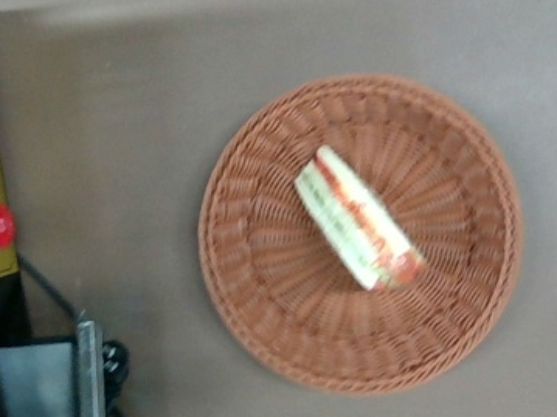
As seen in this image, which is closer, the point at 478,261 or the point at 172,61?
the point at 478,261

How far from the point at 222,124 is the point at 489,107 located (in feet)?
0.86

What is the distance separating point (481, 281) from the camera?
1.810 feet

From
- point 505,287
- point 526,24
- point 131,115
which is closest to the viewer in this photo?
point 505,287

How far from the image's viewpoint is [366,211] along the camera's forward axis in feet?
1.64

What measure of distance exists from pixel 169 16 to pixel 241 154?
16.2 cm

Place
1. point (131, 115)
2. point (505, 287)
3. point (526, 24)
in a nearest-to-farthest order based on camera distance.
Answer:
point (505, 287)
point (526, 24)
point (131, 115)

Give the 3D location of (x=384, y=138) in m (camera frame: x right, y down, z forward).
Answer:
(0.102, -0.067, 0.574)

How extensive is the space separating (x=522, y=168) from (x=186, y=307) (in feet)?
1.20

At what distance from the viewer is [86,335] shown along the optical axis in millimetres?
562

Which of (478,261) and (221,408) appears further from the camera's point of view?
(221,408)

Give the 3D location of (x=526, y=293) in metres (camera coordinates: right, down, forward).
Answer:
(0.252, 0.087, 0.584)

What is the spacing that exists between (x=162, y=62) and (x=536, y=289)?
436 millimetres

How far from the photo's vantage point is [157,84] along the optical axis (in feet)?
2.01

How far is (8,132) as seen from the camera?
24.96 inches

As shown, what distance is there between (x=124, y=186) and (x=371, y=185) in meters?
0.25

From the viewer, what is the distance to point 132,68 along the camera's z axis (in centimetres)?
61.5

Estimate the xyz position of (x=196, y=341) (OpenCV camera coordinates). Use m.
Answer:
(-0.083, 0.138, 0.627)

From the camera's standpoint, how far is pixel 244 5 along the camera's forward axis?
0.60 meters

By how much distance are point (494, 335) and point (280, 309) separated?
0.723 feet

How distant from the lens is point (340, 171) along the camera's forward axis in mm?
535

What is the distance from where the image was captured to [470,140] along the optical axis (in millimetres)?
524
